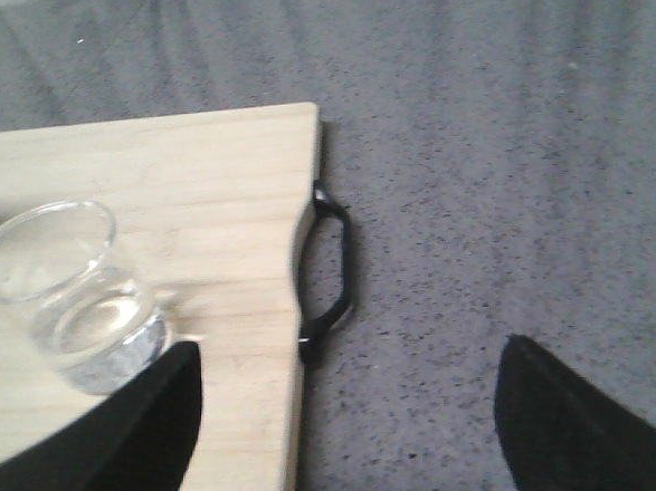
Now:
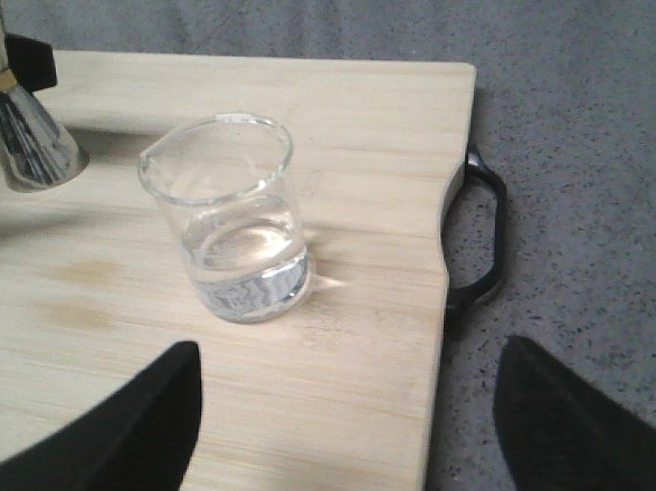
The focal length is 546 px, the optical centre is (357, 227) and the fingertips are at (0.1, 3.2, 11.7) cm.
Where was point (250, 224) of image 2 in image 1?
[101, 298]
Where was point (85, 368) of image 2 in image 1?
out of view
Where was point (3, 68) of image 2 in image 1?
out of view
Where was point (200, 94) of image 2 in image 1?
[53, 167]
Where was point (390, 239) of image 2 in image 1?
[245, 285]
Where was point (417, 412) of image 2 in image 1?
[275, 446]
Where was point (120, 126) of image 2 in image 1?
out of view
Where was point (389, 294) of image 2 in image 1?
[246, 339]
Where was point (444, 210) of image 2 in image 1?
[296, 248]
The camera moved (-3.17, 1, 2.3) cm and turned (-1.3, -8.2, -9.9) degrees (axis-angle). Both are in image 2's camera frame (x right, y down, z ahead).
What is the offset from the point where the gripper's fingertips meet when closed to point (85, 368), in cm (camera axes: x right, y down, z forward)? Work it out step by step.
In image 1: out of view, so can't triangulate
Depth ≈ 19.5 cm
Right of the camera = (x − centre x) × depth / focal length = (85 − 357) × 19.5 / 546 = -9.7 cm
Down from the camera = (y − centre y) × depth / focal length = (368 − 227) × 19.5 / 546 = 5.0 cm
From the fingertips = (right, down, depth) − fingertips = (-9.7, 5.0, 19.5) − (0.1, 3.2, 11.7) = (-9.8, 1.8, 7.8) cm
Between the fingers? no
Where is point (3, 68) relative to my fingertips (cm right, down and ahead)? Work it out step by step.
In image 1: out of view, so can't triangulate
Depth ≈ 24.0 cm
Right of the camera ≈ -15.4 cm
Down from the camera ≈ -6.9 cm
From the fingertips = (right, down, depth) − fingertips = (-15.4, -6.9, 24.0) − (0.1, 3.2, 11.7) = (-15.5, -10.1, 12.3) cm
Between the fingers? no
